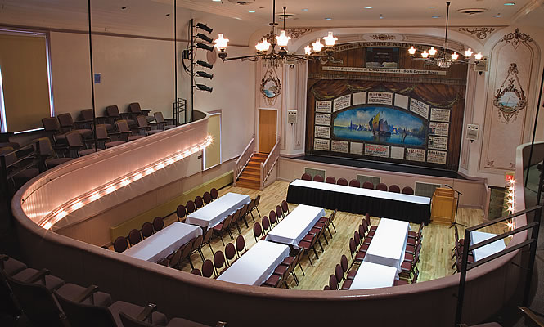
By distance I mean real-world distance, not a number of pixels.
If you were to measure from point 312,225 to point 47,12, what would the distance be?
26.3 ft

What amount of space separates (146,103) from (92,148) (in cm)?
333

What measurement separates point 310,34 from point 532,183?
980 centimetres

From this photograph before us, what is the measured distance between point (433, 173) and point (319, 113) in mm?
5087

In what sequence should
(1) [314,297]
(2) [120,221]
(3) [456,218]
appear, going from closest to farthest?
(1) [314,297] < (2) [120,221] < (3) [456,218]

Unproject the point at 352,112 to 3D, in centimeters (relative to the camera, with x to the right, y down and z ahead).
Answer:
(317, -202, 1756)

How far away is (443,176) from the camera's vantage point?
15258 millimetres

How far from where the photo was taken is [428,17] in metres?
14.0

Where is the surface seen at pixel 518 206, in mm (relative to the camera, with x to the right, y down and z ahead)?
(3222, 562, 5805)

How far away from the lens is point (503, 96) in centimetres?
1397

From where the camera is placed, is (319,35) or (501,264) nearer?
(501,264)

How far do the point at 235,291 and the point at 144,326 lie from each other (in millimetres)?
868

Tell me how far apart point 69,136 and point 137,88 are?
148 inches

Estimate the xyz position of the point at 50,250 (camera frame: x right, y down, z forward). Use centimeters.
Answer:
(-243, 96, 487)

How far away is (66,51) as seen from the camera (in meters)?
10.6

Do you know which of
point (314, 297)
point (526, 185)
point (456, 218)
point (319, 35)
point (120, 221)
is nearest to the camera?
point (314, 297)

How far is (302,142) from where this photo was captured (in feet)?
59.7

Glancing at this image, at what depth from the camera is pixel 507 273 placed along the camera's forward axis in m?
4.29

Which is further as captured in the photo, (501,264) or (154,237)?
(154,237)

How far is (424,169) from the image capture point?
1642cm

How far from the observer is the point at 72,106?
11.0 m

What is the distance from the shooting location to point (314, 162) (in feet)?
56.0

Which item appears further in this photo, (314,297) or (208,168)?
(208,168)
